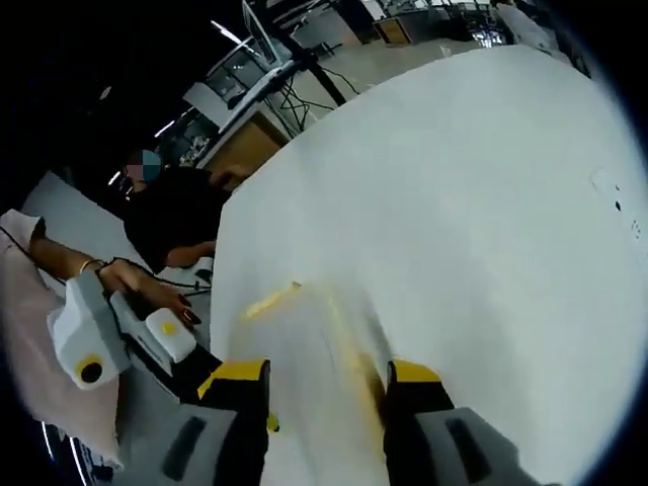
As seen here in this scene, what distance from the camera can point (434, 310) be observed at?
14.7 centimetres

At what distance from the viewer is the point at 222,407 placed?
2.12 inches

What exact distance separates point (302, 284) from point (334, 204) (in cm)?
10.6

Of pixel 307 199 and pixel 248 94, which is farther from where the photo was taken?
pixel 248 94

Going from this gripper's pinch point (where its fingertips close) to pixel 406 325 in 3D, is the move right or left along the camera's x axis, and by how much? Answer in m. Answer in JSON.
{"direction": "right", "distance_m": 0.053}

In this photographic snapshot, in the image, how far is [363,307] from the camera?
0.600 feet

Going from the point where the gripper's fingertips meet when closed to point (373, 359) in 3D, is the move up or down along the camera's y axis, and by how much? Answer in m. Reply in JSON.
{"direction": "down", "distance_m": 0.027}

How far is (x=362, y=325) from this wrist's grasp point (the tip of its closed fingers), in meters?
0.053

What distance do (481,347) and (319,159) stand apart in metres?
0.336

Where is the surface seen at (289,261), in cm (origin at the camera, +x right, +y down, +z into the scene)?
(-4.5, 0.3, 26.2)

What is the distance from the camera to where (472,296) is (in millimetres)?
133

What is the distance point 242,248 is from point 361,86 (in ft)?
9.277

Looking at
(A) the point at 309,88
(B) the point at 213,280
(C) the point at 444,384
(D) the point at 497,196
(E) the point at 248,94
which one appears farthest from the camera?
(A) the point at 309,88

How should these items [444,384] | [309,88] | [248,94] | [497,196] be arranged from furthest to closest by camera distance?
[309,88]
[248,94]
[497,196]
[444,384]

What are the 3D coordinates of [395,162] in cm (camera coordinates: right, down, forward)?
(8.5, -11.8, 23.0)

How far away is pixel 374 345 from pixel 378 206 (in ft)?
0.464

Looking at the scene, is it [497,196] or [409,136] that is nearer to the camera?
[497,196]

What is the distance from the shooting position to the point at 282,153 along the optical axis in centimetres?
42.9

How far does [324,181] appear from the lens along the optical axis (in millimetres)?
290

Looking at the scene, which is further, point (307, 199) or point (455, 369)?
point (307, 199)

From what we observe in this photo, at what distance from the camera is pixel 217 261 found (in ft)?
1.273

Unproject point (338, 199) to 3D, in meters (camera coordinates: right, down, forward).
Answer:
(0.017, -0.074, 0.257)

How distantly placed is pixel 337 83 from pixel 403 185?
3323 millimetres

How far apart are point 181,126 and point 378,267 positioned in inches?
200.67

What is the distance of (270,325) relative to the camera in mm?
236

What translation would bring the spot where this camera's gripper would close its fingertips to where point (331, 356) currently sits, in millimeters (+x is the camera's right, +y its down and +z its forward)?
(-5, 33, 52)

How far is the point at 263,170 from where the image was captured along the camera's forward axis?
446 mm
